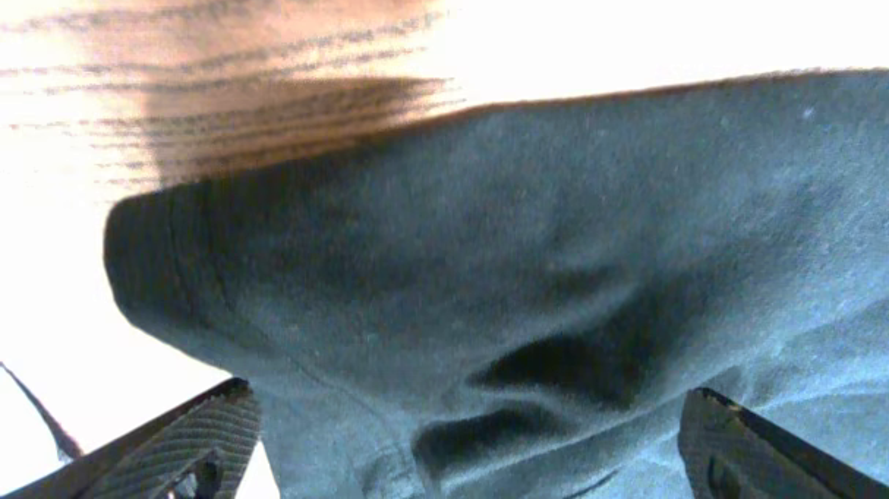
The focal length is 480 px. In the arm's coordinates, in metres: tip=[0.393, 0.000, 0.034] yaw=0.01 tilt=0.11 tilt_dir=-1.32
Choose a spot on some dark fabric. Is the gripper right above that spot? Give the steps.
Dark fabric: at (473, 287)
Spot straight below the gripper: (463, 295)
Error right in the picture ≈ 0.003 m
Error up in the picture ≈ 0.002 m
Picture right, in the arm's axes = (cos(yaw), sin(yaw)) = (cos(0.01), sin(0.01)) = (1.000, 0.010)
Picture up, in the arm's axes = (-sin(yaw), cos(yaw)) = (-0.010, 1.000)
Move = error right · picture right + error up · picture up = 0.003 · (1.000, 0.010) + 0.002 · (-0.010, 1.000) = (0.003, 0.002) m
New position = tip + move = (0.393, 0.000) + (0.003, 0.002) = (0.396, 0.002) m
Length of the move = √(0.003² + 0.002²) = 0.004 m
Lined up (within 0.02 m)? 0.004 < 0.02, so yes
